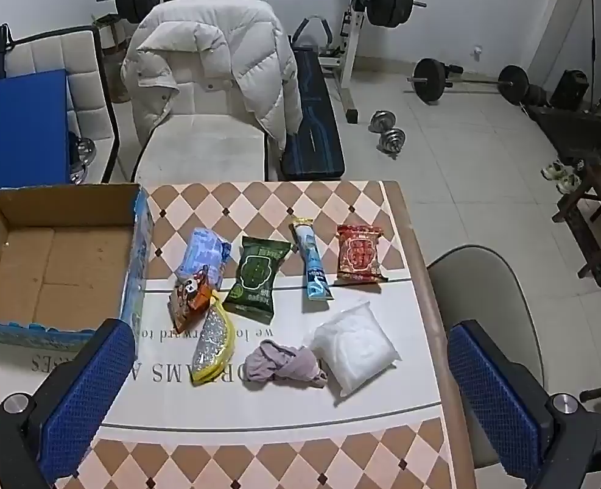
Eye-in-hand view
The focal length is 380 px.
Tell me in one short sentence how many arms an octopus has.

An octopus has eight arms.

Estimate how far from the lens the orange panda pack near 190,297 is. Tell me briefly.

Roughly 525 millimeters.

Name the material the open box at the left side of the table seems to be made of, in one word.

Cardboard

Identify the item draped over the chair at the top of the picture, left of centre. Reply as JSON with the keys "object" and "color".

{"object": "jacket", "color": "white"}

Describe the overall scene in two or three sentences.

A table with a brown and white diamond pattern holds several colorful packets, a crumpled cloth, a white pouch and an open box. Behind it are chairs, one with a puffy coat over it, and exercise equipment such as a barbell and dumbbells on a pale tiled floor. Parts of a gripper with blue pads show at the left and right edges.

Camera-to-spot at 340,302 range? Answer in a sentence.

I'd say 616 millimeters.

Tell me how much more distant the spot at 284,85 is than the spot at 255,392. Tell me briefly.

Roughly 681 millimeters farther from the camera.

